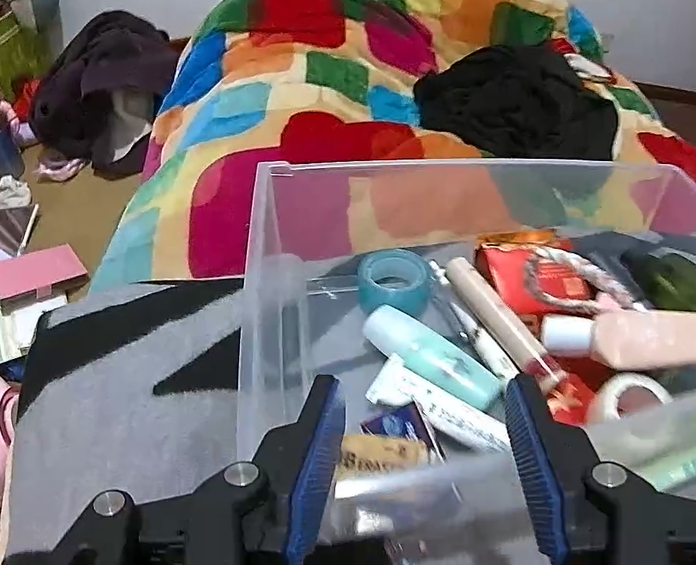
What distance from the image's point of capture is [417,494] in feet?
0.402

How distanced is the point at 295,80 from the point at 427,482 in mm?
591

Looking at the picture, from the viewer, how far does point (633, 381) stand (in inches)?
6.91

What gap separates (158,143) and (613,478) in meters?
0.717

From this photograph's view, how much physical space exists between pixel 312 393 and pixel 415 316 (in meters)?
0.138

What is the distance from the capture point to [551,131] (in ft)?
1.985

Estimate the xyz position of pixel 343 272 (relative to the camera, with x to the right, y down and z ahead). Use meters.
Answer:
(-0.002, -0.006, 0.268)

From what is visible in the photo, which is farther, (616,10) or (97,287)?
(616,10)

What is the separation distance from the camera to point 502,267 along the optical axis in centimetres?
23.6

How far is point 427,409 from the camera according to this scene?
7.51 inches

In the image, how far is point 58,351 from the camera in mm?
231

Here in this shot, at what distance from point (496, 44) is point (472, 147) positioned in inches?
14.79

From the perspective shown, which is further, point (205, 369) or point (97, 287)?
point (97, 287)

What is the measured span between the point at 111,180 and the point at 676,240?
86.0cm

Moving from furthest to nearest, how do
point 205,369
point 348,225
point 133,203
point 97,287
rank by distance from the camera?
point 133,203 → point 97,287 → point 348,225 → point 205,369

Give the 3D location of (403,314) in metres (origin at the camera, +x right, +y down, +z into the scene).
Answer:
(0.027, 0.016, 0.227)

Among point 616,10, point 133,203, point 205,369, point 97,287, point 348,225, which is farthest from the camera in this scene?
point 616,10

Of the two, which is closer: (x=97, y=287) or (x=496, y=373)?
(x=496, y=373)

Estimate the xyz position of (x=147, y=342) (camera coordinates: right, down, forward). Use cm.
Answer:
(-11.2, 3.3, 23.7)

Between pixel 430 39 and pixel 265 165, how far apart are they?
2.156 ft

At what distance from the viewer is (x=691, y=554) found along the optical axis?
0.053 meters

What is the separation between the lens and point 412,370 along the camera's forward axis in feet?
0.689

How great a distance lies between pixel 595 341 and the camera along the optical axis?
0.191 m
